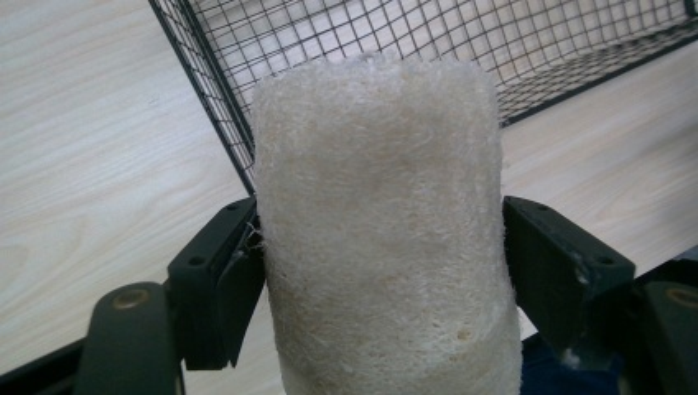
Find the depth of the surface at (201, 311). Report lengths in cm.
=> About 6.6 cm
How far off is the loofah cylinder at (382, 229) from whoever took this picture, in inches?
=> About 2.8 in
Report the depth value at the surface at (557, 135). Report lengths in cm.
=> About 28.6 cm
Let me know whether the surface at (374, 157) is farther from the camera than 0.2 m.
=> No
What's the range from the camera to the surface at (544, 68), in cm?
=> About 27.4 cm
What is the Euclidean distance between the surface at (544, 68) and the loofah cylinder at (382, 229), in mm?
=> About 271 mm
